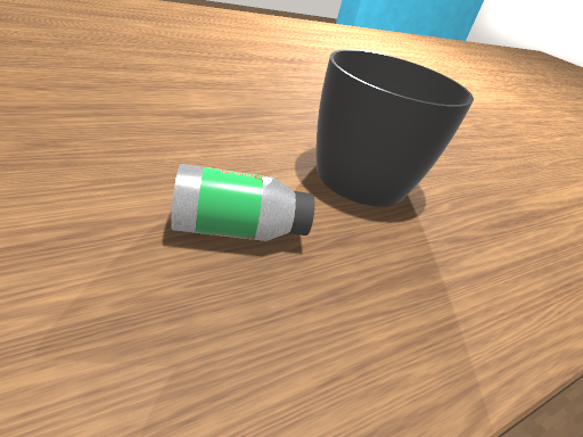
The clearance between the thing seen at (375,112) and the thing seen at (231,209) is 5.7 cm.
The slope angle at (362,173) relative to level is 78°.
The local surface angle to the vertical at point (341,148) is 9°.
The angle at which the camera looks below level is 36°.
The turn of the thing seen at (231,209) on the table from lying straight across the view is 4°.
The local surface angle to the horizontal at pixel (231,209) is 63°.
